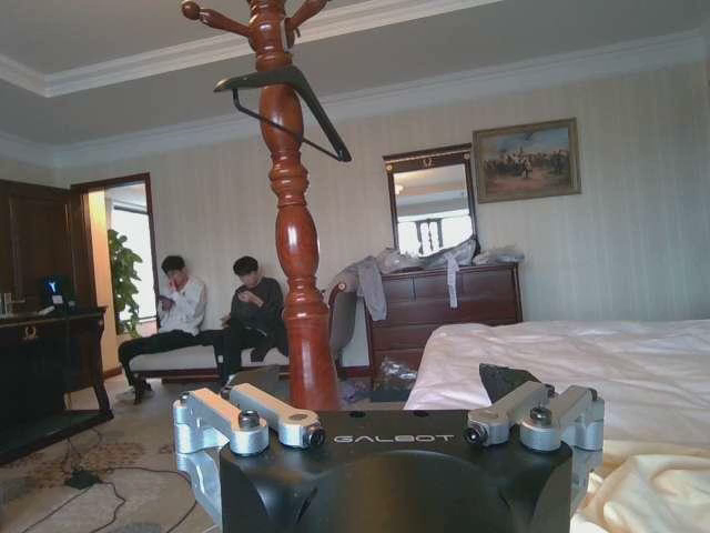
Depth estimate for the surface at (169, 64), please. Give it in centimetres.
315.6 centimetres, roughly.
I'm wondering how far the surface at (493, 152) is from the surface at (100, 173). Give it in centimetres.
I get 388.2 centimetres.
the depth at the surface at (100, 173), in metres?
I'd estimate 4.476 metres.
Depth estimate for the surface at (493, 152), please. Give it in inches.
The camera is 144.4 inches from the surface at (493, 152).
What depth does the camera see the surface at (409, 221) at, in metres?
Roughly 3.784 metres.
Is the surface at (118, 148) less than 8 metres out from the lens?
Yep.
